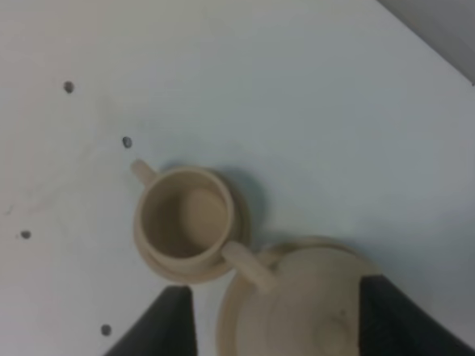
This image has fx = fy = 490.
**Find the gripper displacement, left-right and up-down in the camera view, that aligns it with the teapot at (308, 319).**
2.5 cm right / 7.2 cm down

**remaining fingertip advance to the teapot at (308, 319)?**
8.3 cm

